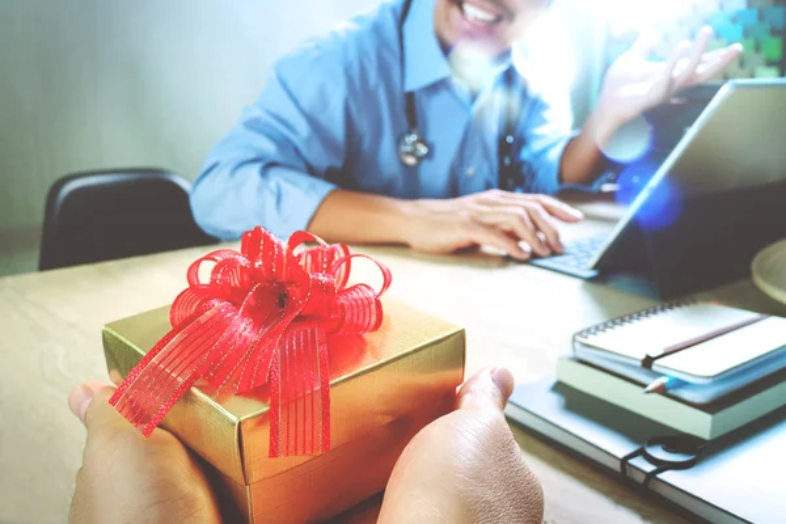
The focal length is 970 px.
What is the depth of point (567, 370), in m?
0.768
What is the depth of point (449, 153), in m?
1.465
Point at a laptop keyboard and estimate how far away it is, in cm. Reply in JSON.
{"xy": [574, 257], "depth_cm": 108.2}
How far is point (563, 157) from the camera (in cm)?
148.8
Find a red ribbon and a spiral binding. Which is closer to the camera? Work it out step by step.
Red ribbon: pixel (258, 336), depth ≈ 64.9 cm
Spiral binding: pixel (634, 317), depth ≈ 80.0 cm
Depths: 64.9 < 80.0
Closer: red ribbon
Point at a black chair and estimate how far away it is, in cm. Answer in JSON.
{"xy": [117, 216], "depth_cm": 133.3}
